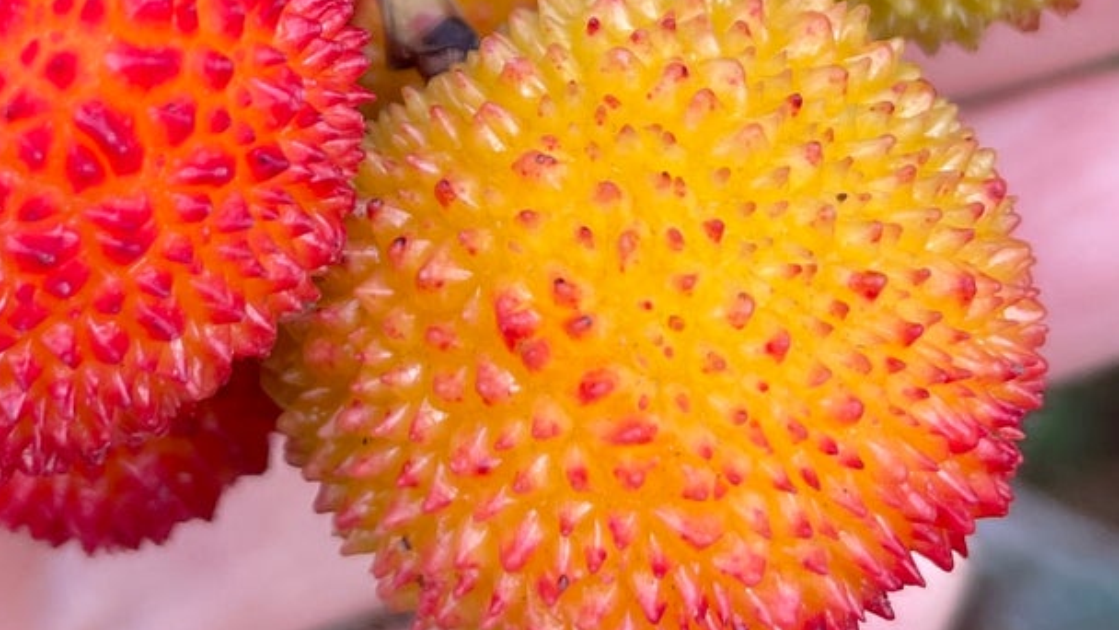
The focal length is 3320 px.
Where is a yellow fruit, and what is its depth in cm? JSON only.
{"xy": [667, 341], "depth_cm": 10.5}
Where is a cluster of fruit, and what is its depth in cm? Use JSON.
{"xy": [503, 227], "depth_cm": 10.7}
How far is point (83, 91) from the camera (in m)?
0.10
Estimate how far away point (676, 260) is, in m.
0.11
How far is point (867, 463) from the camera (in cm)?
10.5
